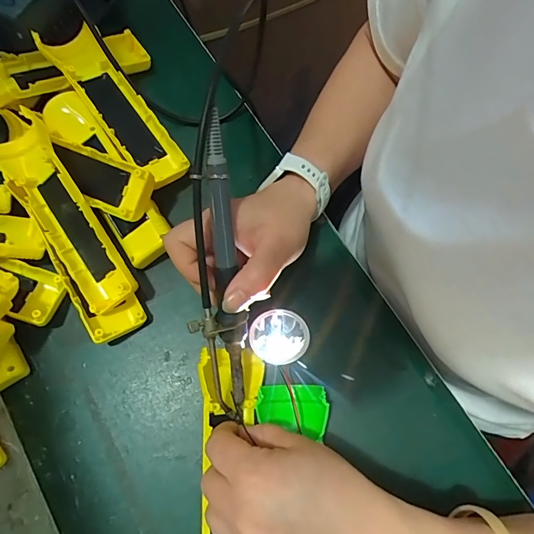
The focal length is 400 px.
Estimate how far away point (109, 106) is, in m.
0.326
